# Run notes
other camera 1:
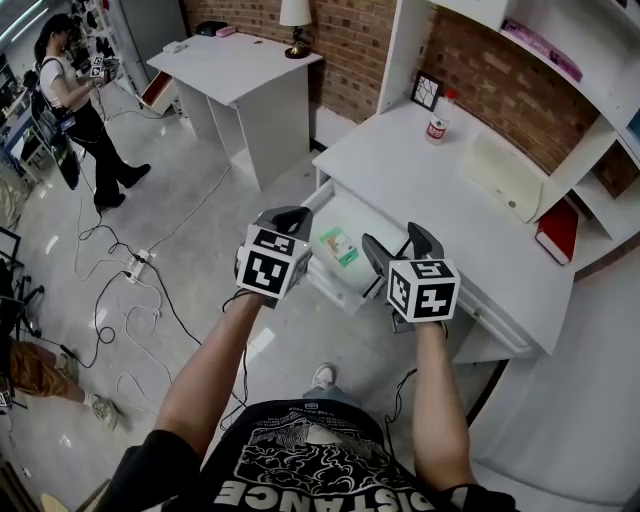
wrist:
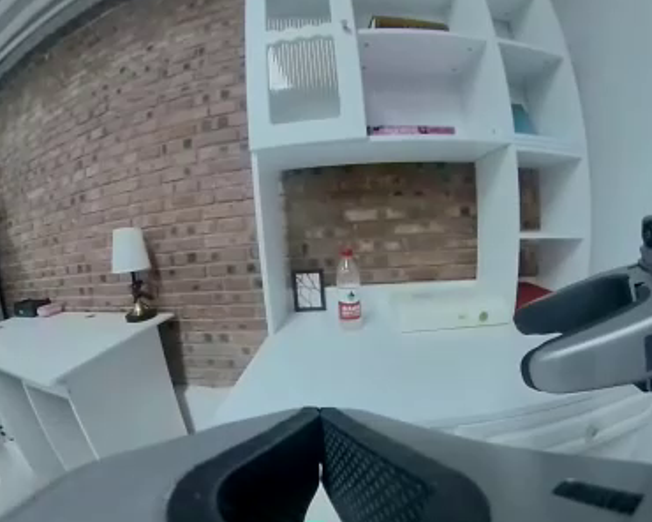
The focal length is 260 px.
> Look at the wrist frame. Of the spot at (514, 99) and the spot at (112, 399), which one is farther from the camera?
the spot at (514, 99)
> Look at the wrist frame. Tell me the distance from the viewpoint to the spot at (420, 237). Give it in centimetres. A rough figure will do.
98 cm
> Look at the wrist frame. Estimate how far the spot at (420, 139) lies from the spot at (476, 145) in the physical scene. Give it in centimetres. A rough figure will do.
19 cm
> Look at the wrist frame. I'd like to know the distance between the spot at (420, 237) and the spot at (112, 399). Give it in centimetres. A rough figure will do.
123 cm
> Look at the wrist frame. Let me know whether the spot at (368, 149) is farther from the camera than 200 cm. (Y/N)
N
